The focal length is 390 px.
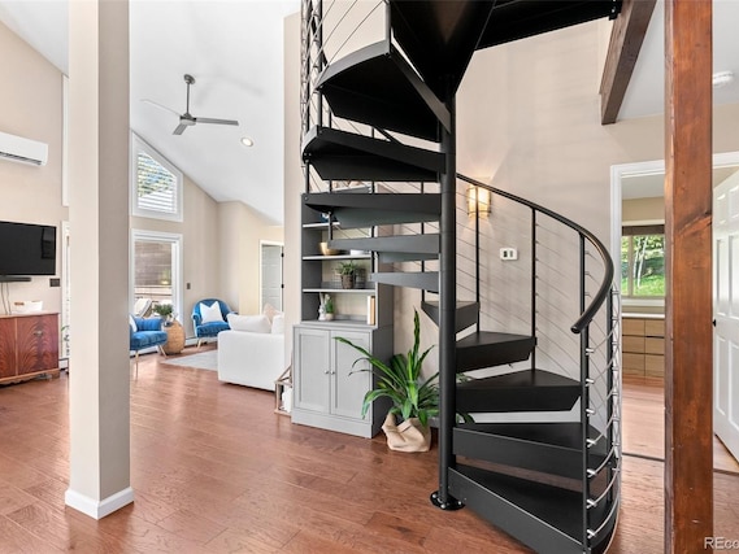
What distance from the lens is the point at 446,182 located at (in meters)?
2.20

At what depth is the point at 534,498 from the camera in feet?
6.37

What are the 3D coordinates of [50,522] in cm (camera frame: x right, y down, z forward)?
(-165, 127, 201)

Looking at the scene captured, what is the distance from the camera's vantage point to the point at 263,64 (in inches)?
185

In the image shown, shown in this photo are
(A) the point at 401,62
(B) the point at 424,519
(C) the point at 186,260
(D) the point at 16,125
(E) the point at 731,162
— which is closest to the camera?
(A) the point at 401,62

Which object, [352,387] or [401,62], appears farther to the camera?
[352,387]

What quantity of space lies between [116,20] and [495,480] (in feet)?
10.7

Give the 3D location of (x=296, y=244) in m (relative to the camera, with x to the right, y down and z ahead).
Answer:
(-0.71, -0.32, 3.79)

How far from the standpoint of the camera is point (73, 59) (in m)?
2.12

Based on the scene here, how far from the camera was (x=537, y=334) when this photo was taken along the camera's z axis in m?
2.94

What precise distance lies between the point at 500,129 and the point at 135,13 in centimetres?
435

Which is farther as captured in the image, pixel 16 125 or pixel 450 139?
pixel 16 125

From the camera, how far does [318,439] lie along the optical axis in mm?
3078

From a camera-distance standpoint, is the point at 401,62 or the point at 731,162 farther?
the point at 731,162

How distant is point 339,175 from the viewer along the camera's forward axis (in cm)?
224

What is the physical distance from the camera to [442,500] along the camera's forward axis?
7.10 feet

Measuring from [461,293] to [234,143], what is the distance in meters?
4.72

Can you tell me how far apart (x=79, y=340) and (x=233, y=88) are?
4192 millimetres

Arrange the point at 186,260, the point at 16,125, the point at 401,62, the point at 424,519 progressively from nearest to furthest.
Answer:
1. the point at 401,62
2. the point at 424,519
3. the point at 16,125
4. the point at 186,260

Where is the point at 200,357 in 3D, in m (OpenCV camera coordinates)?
(-2.65, 1.27, 6.10)

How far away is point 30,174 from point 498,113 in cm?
567

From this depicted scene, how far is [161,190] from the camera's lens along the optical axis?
705cm

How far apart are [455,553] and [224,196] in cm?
750
